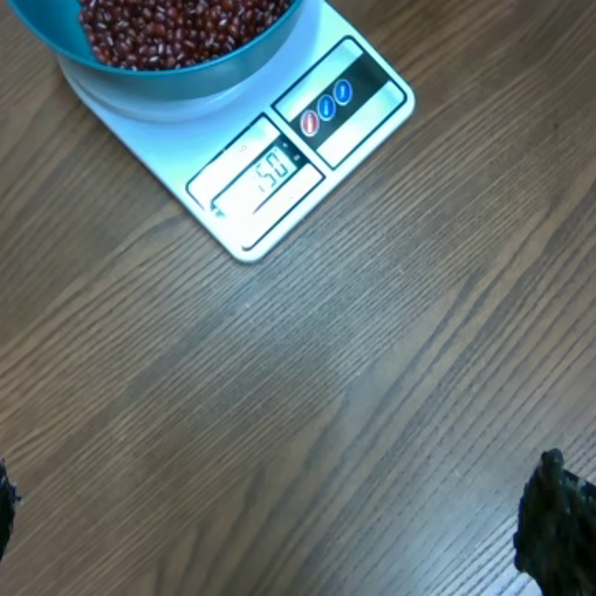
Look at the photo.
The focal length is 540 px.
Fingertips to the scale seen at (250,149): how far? Approximately 264mm
